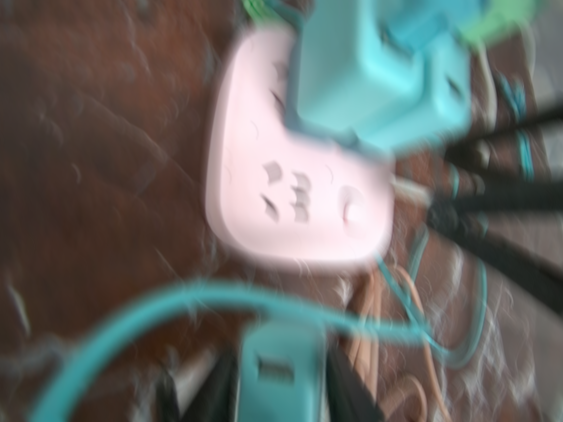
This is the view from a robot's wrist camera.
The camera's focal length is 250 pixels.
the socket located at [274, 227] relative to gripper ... Left: 0.2 cm, up: 4.0 cm and forward: 2.5 cm.
